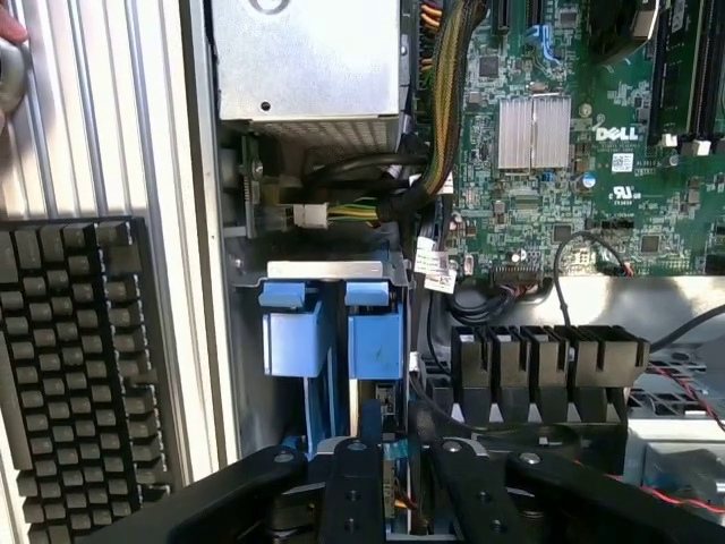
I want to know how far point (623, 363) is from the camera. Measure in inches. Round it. 9in
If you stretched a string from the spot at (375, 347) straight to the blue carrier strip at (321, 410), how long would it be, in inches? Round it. 3in
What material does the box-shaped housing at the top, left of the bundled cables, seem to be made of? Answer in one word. Metal
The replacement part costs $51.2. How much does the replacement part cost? The replacement part costs $51.2.
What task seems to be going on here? Servicing a computer's internal parts
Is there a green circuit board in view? Yes, at the upper right.
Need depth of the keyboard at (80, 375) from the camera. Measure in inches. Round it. 13in
